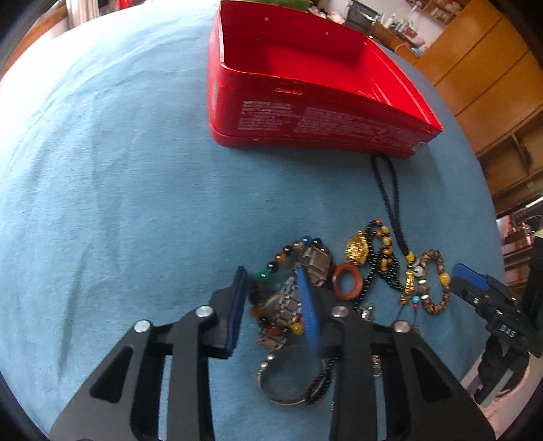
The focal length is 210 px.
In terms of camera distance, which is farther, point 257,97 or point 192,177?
point 192,177

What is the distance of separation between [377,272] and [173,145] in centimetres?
22.2

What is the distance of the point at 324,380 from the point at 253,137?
216 millimetres

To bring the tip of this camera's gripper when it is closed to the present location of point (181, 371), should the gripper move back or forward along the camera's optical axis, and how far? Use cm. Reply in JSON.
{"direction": "back", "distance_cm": 8.3}

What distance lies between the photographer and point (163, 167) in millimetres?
150

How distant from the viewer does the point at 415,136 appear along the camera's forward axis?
0.19 metres

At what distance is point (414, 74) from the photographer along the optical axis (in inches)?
19.85

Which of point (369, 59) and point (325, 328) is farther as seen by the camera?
point (369, 59)

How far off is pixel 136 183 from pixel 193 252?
7.5 cm

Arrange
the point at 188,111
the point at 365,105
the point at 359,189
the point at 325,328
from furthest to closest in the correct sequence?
1. the point at 359,189
2. the point at 188,111
3. the point at 365,105
4. the point at 325,328

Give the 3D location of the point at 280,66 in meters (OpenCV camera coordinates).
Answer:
(0.011, -0.221, 0.234)

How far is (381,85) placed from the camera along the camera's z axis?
260mm

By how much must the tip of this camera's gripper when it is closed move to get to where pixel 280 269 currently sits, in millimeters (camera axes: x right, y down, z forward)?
(6, 1, 23)

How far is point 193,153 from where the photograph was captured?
162 millimetres

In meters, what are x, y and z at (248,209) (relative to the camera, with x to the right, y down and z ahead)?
(-0.019, -0.010, 0.162)

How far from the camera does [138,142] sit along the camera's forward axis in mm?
149

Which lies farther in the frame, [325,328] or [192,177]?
[192,177]

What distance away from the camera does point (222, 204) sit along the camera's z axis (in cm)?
15.7

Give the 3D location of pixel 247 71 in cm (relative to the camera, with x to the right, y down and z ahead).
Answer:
(-3.3, -19.1, 21.2)

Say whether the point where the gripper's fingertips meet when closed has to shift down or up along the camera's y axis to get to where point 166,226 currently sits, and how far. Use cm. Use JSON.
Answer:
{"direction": "up", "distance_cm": 3.2}

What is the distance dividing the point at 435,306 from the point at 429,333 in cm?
3.9

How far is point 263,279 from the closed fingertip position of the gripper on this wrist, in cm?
1.6

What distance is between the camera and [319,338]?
0.224 feet

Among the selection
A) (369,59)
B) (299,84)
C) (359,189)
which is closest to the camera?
(299,84)

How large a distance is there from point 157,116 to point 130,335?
0.19m

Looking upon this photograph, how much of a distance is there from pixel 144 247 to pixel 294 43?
1.126 feet

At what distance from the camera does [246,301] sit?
14.2 cm
